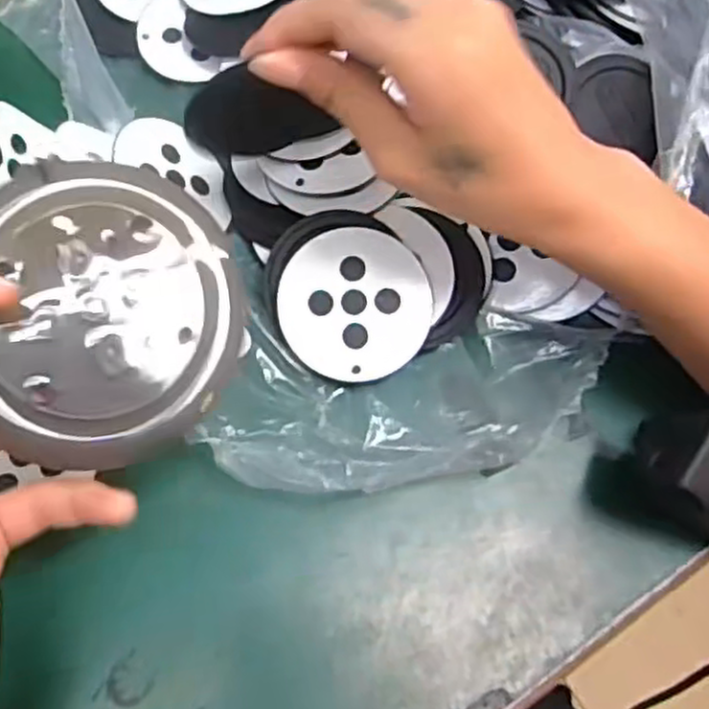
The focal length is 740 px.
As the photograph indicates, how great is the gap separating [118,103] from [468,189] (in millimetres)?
176

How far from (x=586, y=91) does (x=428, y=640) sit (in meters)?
0.242

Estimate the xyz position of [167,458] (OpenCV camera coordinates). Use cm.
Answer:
(-7.5, 3.9, 29.7)

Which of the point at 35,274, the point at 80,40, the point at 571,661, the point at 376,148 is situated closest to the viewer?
the point at 35,274

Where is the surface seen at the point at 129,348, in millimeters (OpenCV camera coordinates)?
(-68, -3, 219)

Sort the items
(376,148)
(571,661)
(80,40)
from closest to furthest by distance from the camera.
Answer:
(376,148), (571,661), (80,40)

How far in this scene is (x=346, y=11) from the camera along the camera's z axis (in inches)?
8.33

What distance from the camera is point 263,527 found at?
0.304 m

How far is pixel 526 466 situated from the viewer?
31.6 cm

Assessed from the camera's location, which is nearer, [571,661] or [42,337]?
[42,337]

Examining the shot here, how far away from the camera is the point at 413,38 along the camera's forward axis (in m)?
0.206

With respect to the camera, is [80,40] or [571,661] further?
[80,40]

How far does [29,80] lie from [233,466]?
23.4cm

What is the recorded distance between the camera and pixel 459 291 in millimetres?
314

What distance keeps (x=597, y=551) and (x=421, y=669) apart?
7.9 centimetres

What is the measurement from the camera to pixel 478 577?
0.998 ft

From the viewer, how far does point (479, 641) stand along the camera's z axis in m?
0.297

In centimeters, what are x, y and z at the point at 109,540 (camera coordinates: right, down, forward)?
(-9.2, 6.6, 28.2)

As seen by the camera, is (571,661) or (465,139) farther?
(571,661)

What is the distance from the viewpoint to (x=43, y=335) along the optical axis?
21.0 centimetres

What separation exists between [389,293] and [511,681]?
143 mm

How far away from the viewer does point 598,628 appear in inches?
11.84
